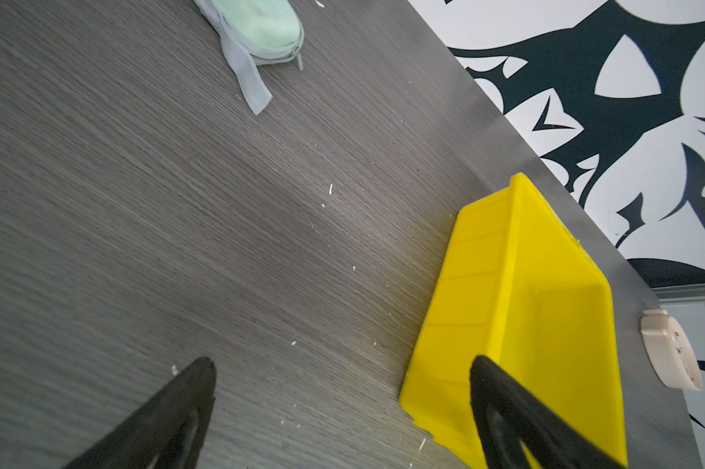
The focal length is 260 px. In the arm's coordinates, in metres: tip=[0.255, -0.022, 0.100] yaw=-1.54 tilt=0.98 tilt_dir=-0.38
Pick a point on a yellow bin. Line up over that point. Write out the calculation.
Yellow bin: at (520, 307)
Where the gripper would land: (259, 364)
Gap right in the picture ~ 0.310 m
Gap up in the picture ~ 0.046 m
Picture right, in the arm's axes = (cos(yaw), sin(yaw)) = (cos(-1.54), sin(-1.54)) = (0.031, -1.000)
Picture up, in the arm's axes = (-sin(yaw), cos(yaw)) = (1.000, 0.031)
Move = gap right * picture right + gap up * picture up = 0.310 * (0.031, -1.000) + 0.046 * (1.000, 0.031) = (0.056, -0.309) m
Target = tip + move = (0.255, -0.022) + (0.056, -0.309) = (0.311, -0.331) m
Length of the move = sqrt(0.056**2 + (-0.309)**2) = 0.314 m
Lined up before moving (within 0.02 m)? 0.314 >= 0.02, so no
